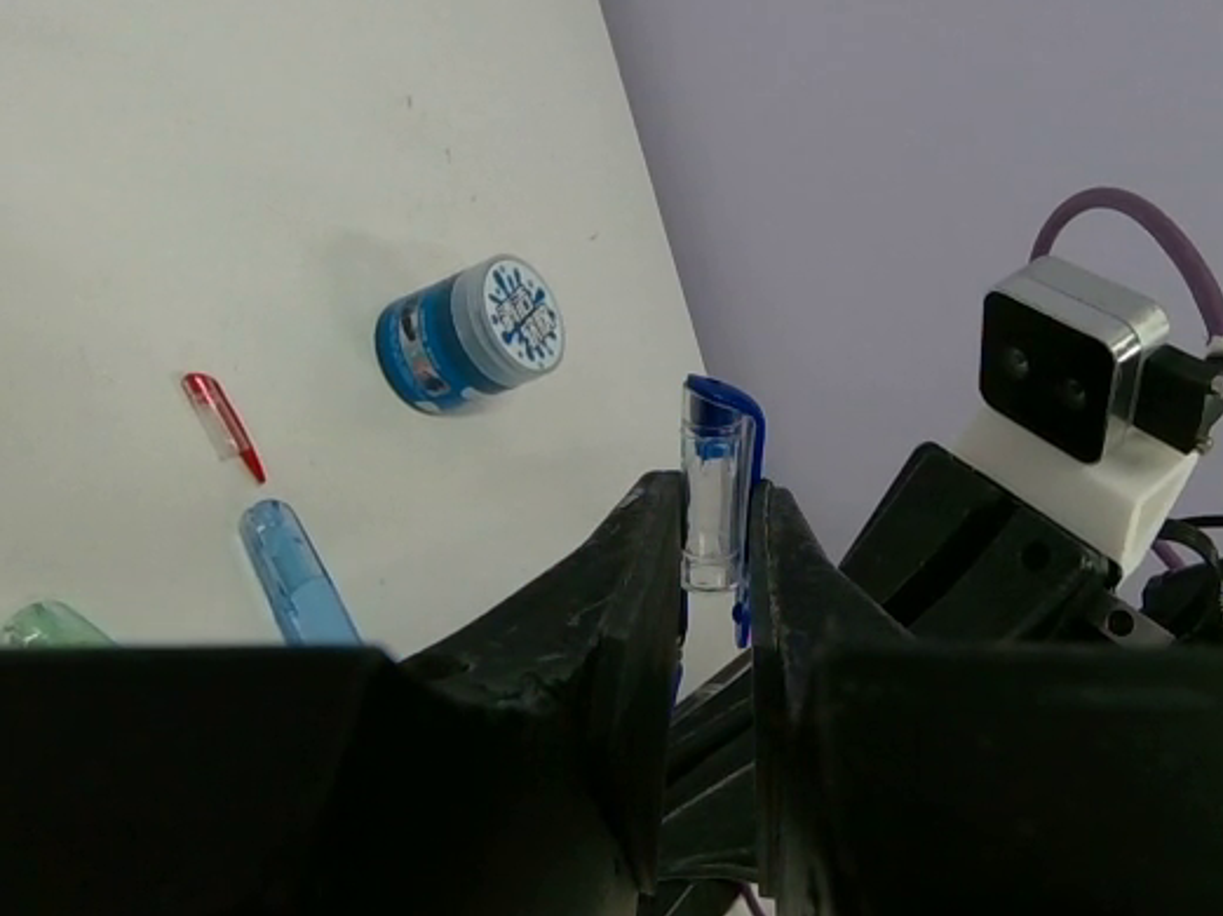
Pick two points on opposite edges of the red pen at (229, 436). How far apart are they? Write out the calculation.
True size ~ 4.5 cm
Edge pixels: (194, 375), (251, 475)
Apparent size = sqrt((251 - 194)**2 + (475 - 375)**2) = 115 px
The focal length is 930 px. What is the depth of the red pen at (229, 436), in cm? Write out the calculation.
Depth = focal length * true size / apparent size = 930 * 4.5 / 115 = 36.4 cm
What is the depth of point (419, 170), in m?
0.523
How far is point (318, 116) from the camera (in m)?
0.464
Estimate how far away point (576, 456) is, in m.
0.583
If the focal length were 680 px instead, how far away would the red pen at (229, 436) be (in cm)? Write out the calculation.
Depth = focal length * true size / apparent size = 680 * 4.5 / 115 = 26.6 cm
